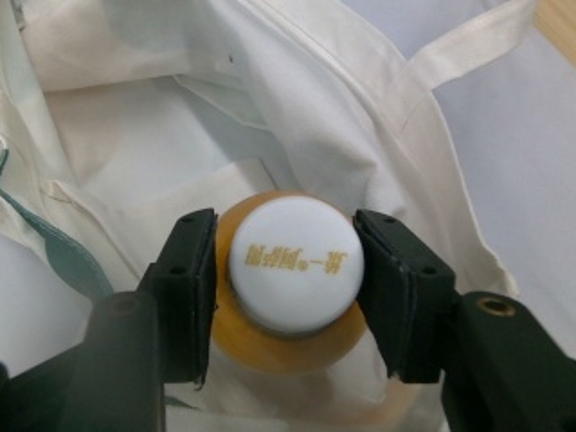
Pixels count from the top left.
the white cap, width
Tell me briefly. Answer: Around 1.2 inches across.
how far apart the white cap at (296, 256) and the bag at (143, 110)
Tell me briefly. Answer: Somewhere around 8.7 inches.
